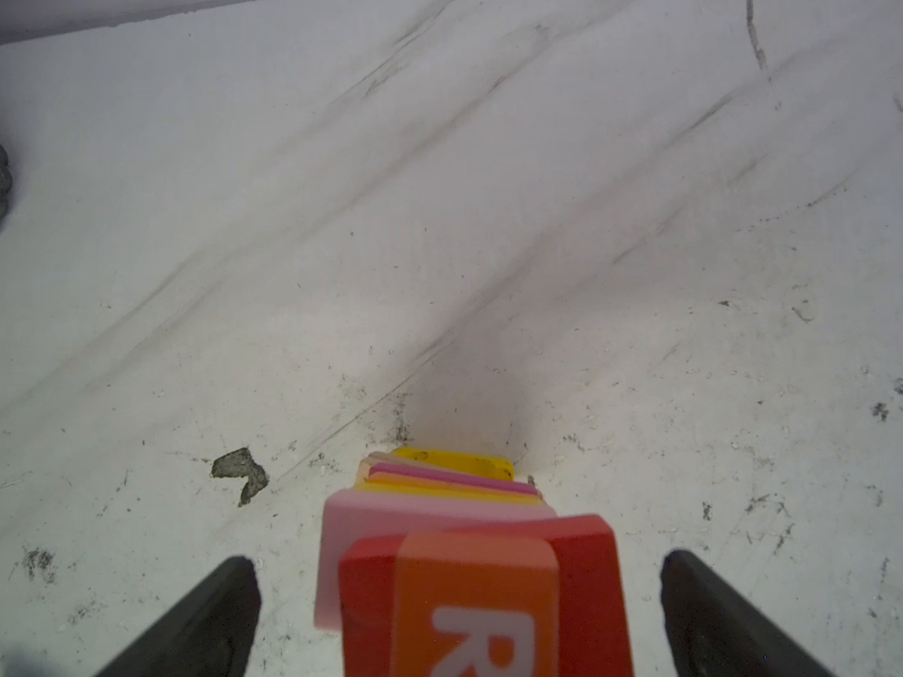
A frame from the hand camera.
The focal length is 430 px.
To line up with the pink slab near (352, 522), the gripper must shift left.
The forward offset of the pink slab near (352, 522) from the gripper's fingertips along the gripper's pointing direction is 0.6 inches.
